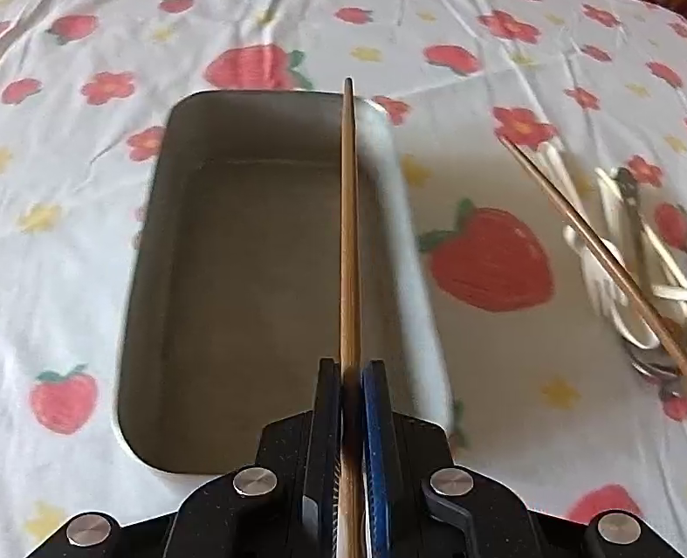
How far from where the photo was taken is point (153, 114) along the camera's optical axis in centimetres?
34.9

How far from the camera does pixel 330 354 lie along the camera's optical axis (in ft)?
0.857

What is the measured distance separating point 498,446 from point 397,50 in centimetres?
33.8

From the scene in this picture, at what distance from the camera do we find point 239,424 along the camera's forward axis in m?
0.234

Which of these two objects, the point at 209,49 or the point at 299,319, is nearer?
the point at 299,319

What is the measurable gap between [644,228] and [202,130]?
29.4cm

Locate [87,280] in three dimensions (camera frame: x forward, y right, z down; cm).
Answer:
(26.6, -13.7, 0.3)

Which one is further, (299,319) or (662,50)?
(662,50)

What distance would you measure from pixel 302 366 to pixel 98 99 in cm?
25.8

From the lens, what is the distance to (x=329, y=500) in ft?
0.254

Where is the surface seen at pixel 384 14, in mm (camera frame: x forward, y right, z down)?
(470, 39, -253)

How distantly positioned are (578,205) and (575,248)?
1.58 inches

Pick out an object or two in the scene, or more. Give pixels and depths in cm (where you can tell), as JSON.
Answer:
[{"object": "brown chopstick", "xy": [349, 260]}, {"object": "metal tray", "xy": [265, 279], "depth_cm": 28.1}]

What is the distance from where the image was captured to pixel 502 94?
16.25 inches

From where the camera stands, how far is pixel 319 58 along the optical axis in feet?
1.348

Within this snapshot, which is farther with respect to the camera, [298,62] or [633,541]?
[298,62]

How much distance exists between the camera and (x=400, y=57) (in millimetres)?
427

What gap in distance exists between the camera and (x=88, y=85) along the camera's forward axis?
36.3cm
